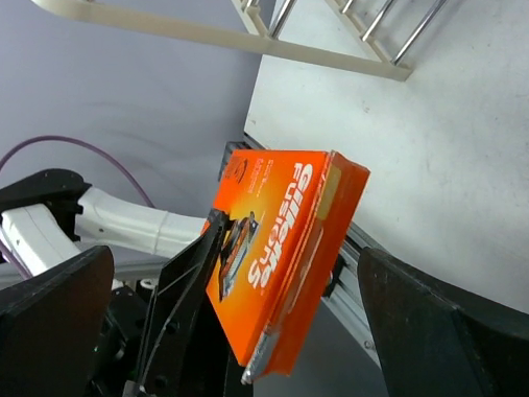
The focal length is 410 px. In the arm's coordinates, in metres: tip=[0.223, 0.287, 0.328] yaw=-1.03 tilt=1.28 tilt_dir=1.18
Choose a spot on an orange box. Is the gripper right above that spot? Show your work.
Orange box: pixel (290, 203)
Spot straight below the gripper: (296, 241)
Gap right in the image ≈ -0.018 m
Gap up in the image ≈ 0.015 m
Image right, in the arm's axes = (cos(yaw), sin(yaw)) = (cos(-1.03), sin(-1.03)) = (0.515, -0.857)
Image up, in the arm's axes = (-sin(yaw), cos(yaw)) = (0.857, 0.515)
Move = gap right * image right + gap up * image up = -0.018 * (0.515, -0.857) + 0.015 * (0.857, 0.515) = (0.004, 0.023) m
Target = tip + move = (0.223, 0.287) + (0.004, 0.023) = (0.227, 0.310) m
Distance to move = sqrt(0.004^2 + 0.023^2) = 0.023 m
Lined up (within 0.02 m)? 0.023 >= 0.02, so no
